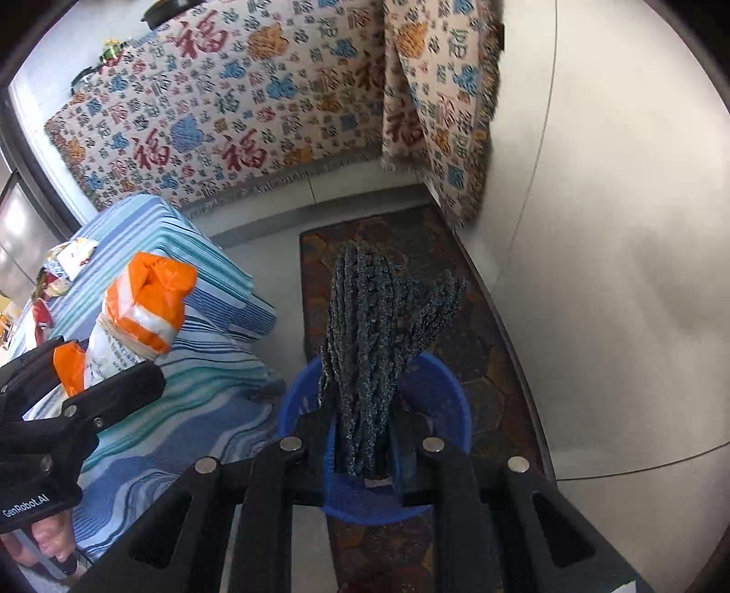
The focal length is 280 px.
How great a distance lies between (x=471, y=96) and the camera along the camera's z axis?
31.9 cm

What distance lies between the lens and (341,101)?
533mm

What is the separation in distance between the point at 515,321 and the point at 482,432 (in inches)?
9.24

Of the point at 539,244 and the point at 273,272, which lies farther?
the point at 273,272

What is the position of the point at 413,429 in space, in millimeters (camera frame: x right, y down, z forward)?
(16, 35, 79)

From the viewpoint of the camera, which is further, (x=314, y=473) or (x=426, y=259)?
(x=426, y=259)

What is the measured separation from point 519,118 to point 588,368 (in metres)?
0.354

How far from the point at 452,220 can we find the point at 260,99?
53.5 centimetres

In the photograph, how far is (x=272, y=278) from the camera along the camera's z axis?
2.632 feet

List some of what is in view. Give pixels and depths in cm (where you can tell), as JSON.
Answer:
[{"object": "dark mesh", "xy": [383, 356]}, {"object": "floor mat", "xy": [484, 319], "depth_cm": 64.0}, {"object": "striped bed", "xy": [183, 388], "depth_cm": 25.9}, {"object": "blue bin", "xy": [452, 402], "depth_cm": 33.5}]

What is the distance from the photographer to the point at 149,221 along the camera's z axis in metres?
0.298

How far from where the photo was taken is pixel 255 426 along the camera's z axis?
1.285 feet

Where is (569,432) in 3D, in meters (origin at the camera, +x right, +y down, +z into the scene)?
(0.333, 0.190, 0.326)

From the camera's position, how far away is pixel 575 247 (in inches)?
10.47

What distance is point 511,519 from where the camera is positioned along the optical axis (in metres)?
0.043

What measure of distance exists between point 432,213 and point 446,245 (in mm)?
147

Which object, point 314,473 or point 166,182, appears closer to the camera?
point 314,473

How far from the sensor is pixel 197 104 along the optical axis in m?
0.439
